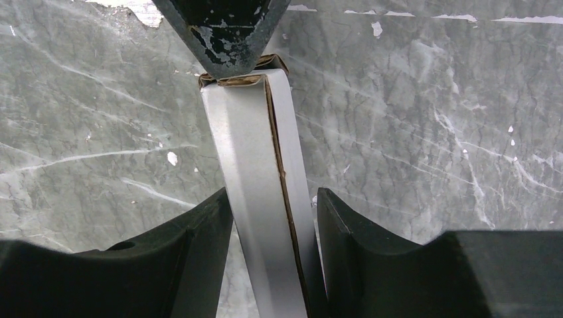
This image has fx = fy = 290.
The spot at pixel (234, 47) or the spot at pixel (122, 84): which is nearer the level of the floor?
the spot at pixel (122, 84)

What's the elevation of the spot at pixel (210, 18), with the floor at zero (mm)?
101 mm

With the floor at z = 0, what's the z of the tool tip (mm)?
36 mm

